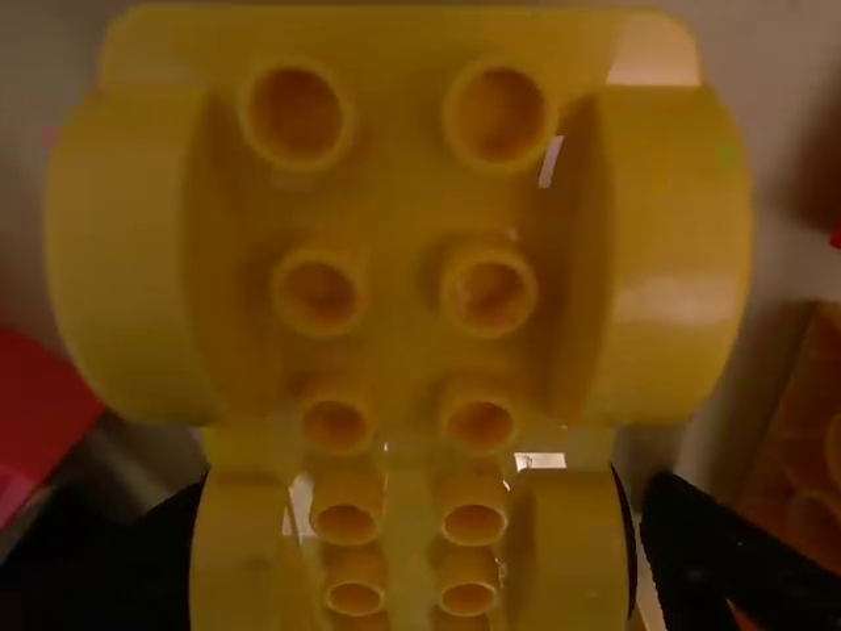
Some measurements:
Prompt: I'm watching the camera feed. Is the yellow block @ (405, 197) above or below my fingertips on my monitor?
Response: above

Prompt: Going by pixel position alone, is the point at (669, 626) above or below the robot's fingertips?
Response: below

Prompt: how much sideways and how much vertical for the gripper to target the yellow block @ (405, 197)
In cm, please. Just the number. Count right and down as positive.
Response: -0.3, -6.1

